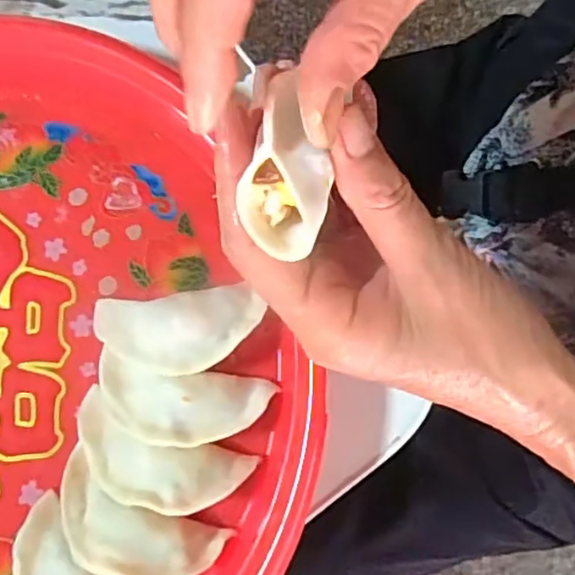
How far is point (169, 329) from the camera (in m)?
0.273
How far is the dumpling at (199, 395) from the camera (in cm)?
27.6
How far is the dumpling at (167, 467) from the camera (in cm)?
27.0
